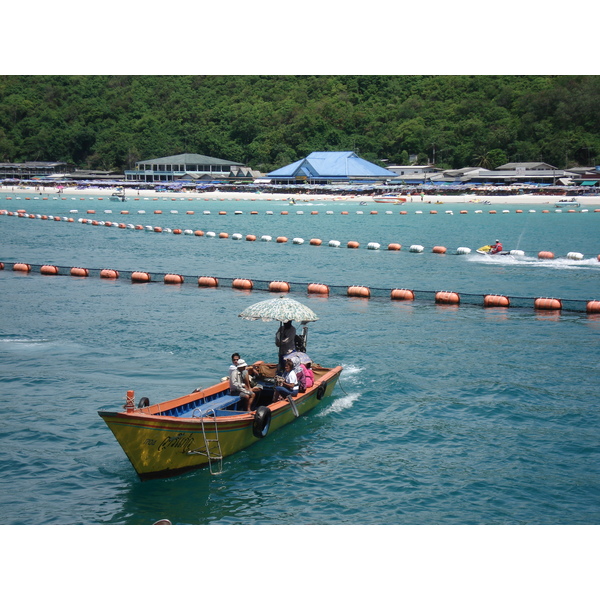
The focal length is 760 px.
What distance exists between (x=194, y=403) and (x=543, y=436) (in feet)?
31.0

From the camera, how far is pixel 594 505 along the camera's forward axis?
16.5 m

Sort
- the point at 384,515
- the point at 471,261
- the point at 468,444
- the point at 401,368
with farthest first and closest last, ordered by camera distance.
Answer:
the point at 471,261, the point at 401,368, the point at 468,444, the point at 384,515

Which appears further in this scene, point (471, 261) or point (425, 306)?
point (471, 261)

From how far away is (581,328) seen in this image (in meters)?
33.6

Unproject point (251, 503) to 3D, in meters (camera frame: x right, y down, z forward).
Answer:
(-1.07, 4.47, 16.66)

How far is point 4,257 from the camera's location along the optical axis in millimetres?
59531

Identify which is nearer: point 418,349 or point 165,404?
point 165,404

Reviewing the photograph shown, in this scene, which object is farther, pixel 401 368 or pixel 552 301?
pixel 552 301

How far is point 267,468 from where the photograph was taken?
1856cm

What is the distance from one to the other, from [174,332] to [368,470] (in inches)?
612

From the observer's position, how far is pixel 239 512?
53.4 feet

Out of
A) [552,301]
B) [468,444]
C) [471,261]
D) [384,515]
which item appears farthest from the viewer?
[471,261]

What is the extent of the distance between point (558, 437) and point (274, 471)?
7.89 meters

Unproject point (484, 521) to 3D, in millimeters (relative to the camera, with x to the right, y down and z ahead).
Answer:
(3840, 4610, 15766)

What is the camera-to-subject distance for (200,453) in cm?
1780

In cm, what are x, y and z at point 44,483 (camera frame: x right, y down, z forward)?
(-585, 420, 1734)

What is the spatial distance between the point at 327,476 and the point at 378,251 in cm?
4897

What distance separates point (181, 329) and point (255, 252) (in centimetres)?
3231

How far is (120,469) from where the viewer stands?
1808 cm

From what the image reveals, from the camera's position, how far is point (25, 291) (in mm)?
42188

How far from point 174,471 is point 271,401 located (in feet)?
14.4

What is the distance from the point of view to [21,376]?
25375 mm
